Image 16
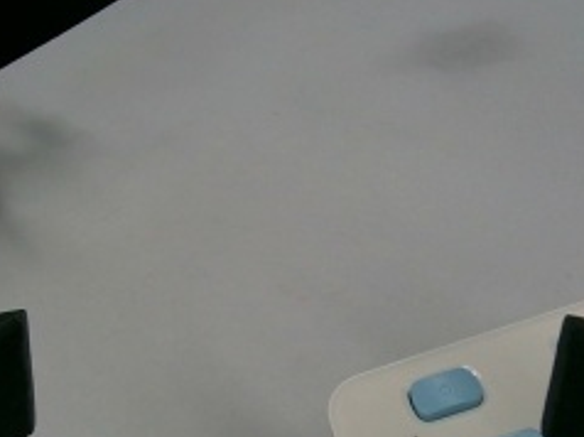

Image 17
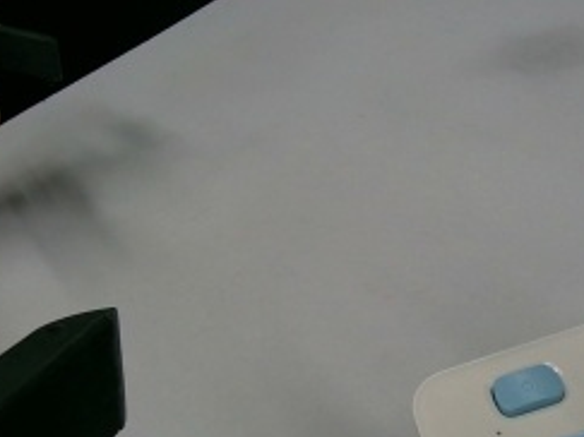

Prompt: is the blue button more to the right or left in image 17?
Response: right

